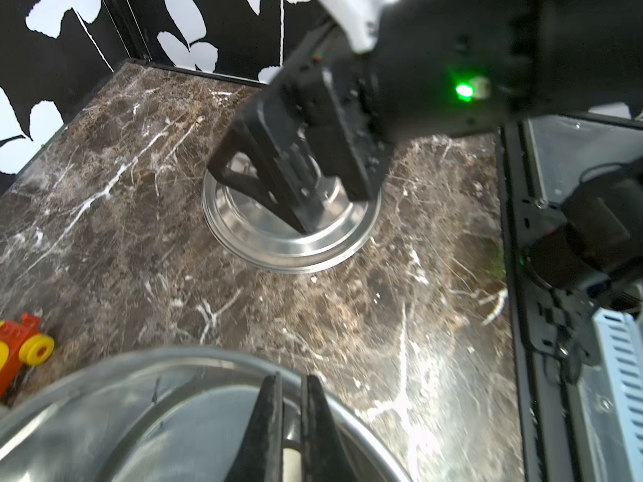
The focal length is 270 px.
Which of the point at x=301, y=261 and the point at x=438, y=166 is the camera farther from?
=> the point at x=438, y=166
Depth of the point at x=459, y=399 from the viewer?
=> 0.298 m
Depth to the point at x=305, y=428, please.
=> 0.070 m
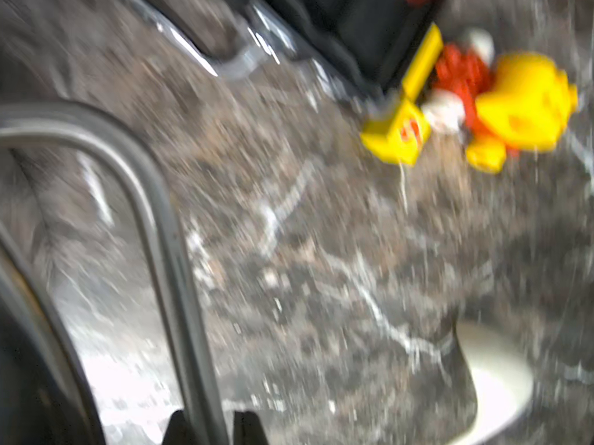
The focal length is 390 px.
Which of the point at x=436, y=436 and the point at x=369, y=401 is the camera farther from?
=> the point at x=436, y=436
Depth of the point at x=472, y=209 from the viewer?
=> 0.395 m
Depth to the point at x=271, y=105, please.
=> 0.258 m
